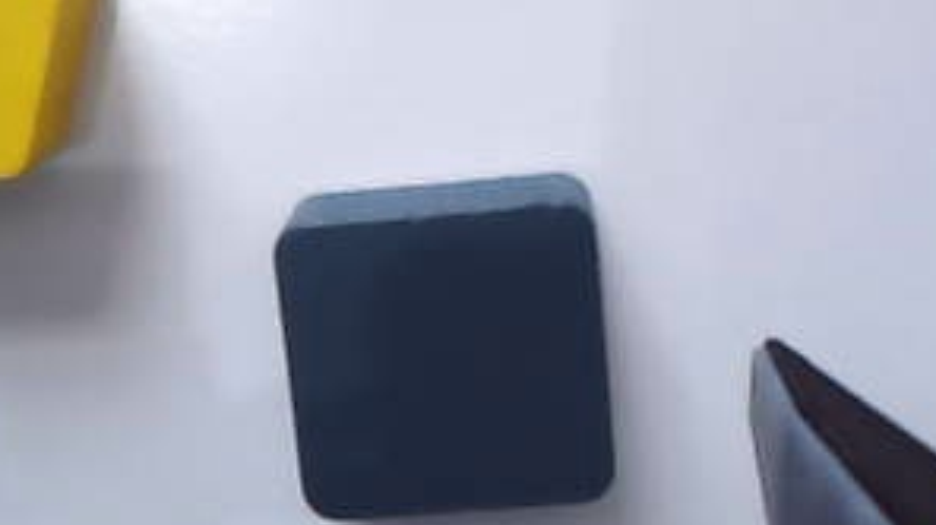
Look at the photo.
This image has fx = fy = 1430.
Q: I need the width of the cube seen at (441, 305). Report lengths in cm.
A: ~2.9cm
